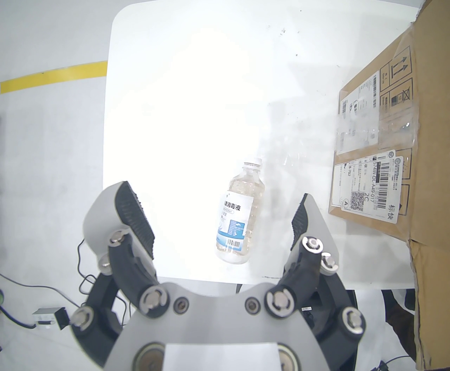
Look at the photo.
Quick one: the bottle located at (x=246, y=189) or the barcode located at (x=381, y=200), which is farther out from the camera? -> The bottle
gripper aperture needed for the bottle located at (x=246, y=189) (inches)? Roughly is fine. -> 2 in
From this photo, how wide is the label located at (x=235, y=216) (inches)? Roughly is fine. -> 2 in
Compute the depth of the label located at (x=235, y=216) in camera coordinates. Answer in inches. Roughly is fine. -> 11 in
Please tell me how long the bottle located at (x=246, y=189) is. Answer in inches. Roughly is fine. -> 7 in
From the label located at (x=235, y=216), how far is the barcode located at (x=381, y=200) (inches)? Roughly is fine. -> 7 in
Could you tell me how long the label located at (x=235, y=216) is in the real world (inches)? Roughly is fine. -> 4 in
